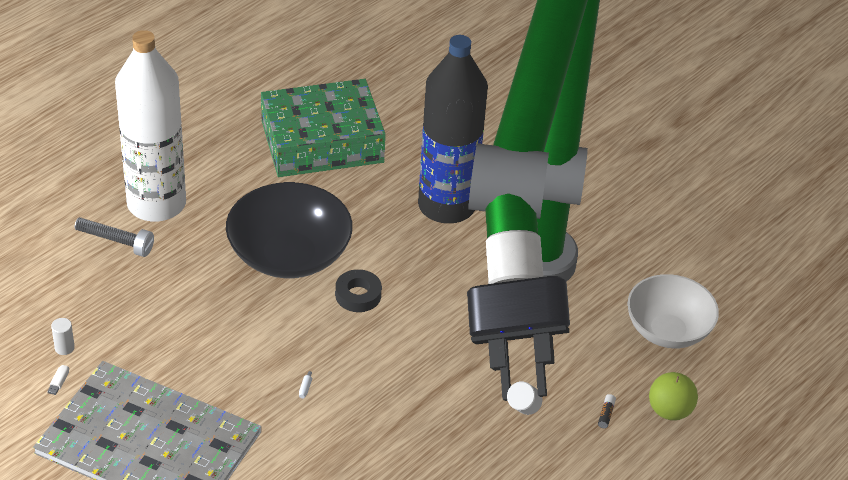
Operator: Report the depth value at the point at (790, 376).
Robot: Around 245 centimeters.
Operator: How far is the book at (144, 432) from me, looking through this camera?
Robot: About 231 centimeters.
Operator: Give me the range from the camera to the box at (322, 127).
Robot: It's 267 centimeters away.
Operator: Quick one: depth of the cylinder at (63, 336)?
Robot: Somewhere near 239 centimeters.
